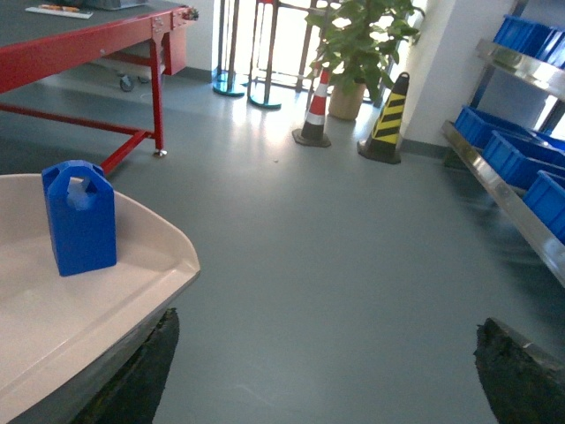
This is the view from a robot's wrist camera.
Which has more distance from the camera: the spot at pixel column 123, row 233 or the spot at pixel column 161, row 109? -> The spot at pixel column 161, row 109.
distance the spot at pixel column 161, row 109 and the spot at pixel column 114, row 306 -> 81.1 in.
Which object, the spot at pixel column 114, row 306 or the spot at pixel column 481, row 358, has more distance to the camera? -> The spot at pixel column 114, row 306.
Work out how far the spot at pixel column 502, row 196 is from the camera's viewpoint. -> 74.0 in.
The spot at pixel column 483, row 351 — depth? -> 3.3 in.
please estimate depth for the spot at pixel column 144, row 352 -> 3.2 in.
